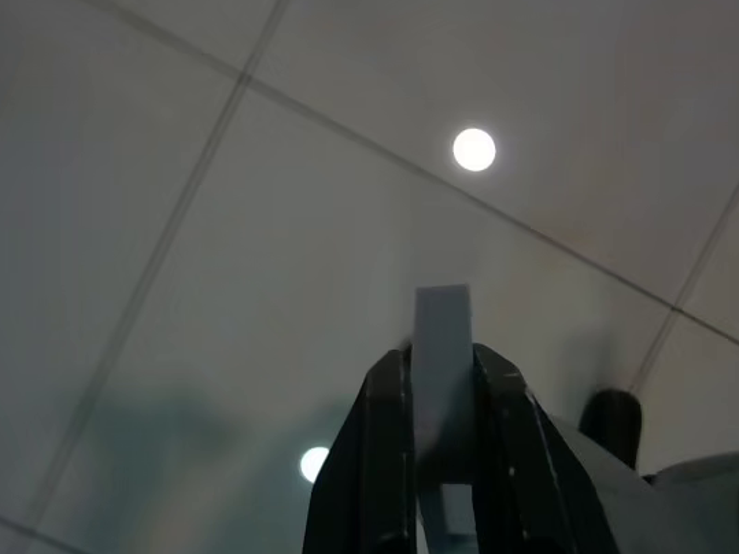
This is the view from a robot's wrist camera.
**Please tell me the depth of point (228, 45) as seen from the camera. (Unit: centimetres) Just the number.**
64.5

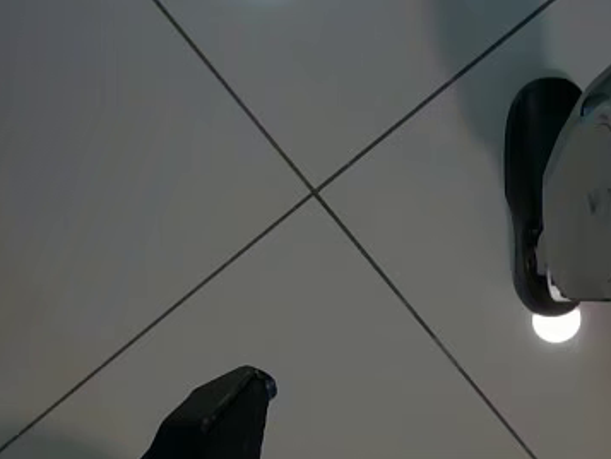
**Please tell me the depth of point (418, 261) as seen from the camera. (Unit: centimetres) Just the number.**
60.9

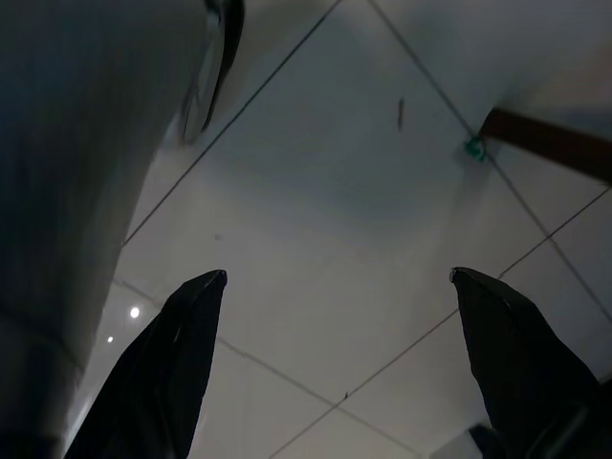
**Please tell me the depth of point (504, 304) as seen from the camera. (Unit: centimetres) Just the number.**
8.7

